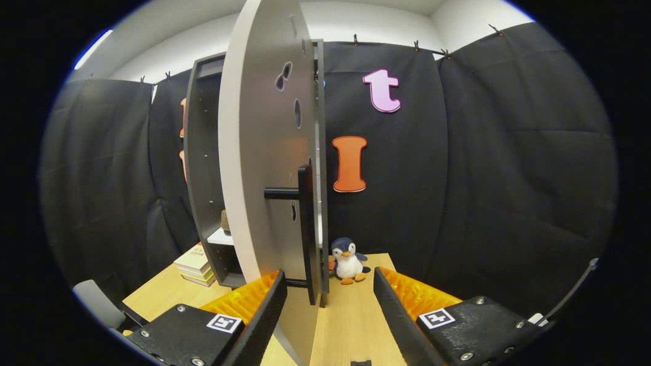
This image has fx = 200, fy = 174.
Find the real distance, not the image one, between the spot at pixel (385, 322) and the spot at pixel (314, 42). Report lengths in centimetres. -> 90.7
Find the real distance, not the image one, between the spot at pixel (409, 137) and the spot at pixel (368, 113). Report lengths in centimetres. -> 23.7
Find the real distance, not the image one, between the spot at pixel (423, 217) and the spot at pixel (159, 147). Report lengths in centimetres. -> 160.2
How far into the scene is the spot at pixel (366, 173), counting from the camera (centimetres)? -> 91.7
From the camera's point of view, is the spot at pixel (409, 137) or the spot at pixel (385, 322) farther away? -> spot at pixel (409, 137)
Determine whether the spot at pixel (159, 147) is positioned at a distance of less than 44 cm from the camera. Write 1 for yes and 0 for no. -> 0
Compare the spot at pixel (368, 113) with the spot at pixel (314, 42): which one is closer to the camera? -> spot at pixel (314, 42)
